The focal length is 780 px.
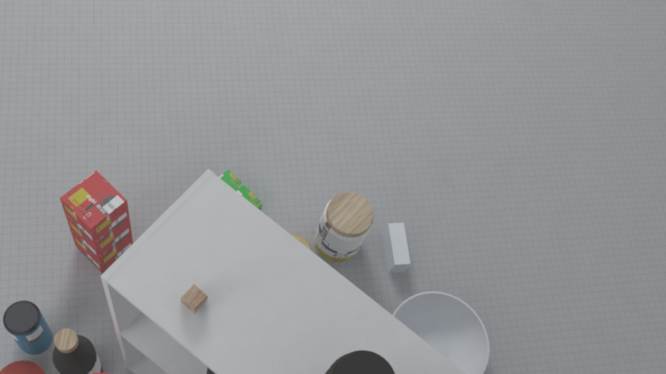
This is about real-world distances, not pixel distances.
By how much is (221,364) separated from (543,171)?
0.95 m

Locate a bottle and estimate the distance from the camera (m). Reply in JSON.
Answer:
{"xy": [74, 354], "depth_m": 1.092}

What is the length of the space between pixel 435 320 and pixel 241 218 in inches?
23.54

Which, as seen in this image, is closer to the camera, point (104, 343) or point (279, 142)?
point (104, 343)

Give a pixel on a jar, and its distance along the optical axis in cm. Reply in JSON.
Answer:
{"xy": [343, 226], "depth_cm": 131.4}

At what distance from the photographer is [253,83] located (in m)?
1.56

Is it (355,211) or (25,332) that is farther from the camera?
(355,211)

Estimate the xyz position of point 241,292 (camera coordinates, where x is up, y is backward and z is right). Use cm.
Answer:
(-12.0, -88.6, -10.3)

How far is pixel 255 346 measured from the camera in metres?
0.86

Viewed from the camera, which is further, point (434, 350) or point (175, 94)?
point (175, 94)

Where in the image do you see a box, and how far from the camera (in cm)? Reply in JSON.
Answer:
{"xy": [98, 220], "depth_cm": 116.6}

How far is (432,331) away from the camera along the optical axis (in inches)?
55.18

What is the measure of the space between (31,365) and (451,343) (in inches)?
27.64

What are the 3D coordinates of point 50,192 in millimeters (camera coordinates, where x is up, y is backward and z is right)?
(-10, -1389, -500)

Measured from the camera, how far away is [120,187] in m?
1.42

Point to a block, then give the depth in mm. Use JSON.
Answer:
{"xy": [396, 248], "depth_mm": 1411}

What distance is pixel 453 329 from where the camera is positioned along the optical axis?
4.595 feet

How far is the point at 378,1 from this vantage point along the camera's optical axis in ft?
5.59

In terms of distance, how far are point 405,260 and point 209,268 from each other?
22.88 inches

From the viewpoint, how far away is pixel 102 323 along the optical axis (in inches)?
51.52

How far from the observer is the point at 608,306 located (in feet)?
4.88
